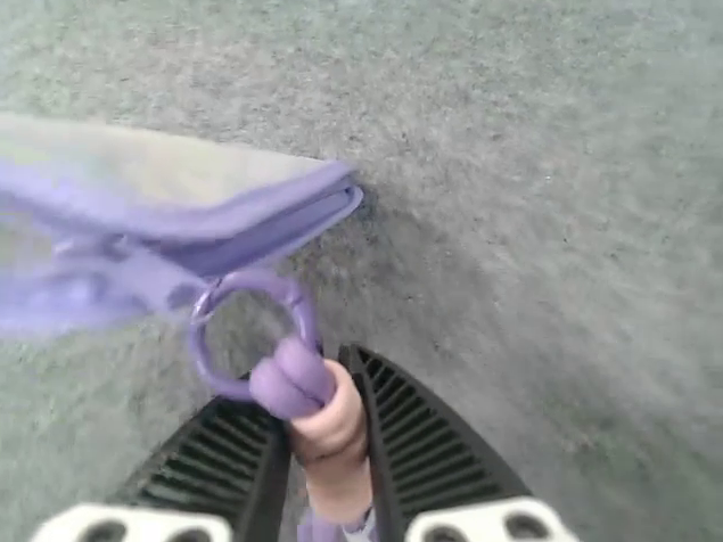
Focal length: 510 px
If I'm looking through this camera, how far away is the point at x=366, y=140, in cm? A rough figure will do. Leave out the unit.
30
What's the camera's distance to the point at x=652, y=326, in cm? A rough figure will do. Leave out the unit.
22
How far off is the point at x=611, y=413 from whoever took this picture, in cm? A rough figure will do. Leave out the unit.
21
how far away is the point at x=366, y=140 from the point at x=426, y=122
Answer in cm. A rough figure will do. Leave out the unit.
4
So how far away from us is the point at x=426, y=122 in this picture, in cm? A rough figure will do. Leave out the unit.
30
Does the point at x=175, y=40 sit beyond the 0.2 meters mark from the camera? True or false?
True
